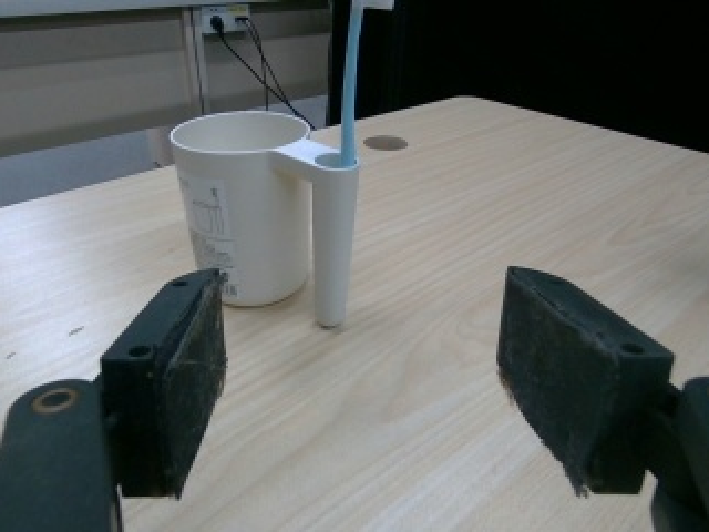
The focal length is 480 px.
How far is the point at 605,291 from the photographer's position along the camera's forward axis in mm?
316

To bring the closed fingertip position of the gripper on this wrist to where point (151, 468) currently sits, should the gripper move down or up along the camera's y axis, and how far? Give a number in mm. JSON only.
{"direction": "down", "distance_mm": 23}

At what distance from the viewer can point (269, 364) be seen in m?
0.247

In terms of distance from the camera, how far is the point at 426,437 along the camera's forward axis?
21.5cm

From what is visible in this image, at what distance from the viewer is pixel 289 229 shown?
0.263 meters

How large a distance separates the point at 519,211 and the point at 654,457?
35.7 cm

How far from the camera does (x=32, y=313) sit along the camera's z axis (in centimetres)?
27.2

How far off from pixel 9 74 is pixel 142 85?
0.366m

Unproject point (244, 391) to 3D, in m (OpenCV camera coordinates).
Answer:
(-0.053, 0.061, 0.231)

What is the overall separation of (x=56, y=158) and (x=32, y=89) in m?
1.049

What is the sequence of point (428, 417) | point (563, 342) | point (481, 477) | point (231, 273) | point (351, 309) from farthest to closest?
point (351, 309) > point (231, 273) > point (428, 417) > point (481, 477) > point (563, 342)

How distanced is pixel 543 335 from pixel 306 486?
0.460ft

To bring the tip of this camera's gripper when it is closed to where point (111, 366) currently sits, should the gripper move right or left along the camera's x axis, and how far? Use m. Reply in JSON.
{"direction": "left", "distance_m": 0.037}

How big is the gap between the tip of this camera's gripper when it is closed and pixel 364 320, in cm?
16.9

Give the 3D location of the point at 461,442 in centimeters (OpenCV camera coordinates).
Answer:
(4.7, 7.7, 21.4)

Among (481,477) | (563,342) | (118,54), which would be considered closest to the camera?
(563,342)

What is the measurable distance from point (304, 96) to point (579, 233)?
167.5 cm

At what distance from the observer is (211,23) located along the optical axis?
151.9 cm

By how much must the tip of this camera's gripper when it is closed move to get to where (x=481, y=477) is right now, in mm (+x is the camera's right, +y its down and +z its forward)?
(49, 79, 86)

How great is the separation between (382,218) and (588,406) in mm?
320

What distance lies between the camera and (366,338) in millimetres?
268

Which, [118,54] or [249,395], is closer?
[249,395]

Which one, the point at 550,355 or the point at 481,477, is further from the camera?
the point at 481,477

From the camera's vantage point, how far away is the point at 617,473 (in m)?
0.074

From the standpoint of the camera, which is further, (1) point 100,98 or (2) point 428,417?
(1) point 100,98

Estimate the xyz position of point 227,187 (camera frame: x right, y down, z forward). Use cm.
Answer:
(-6.4, -3.9, 23.6)

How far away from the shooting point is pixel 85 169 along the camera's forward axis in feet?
6.990
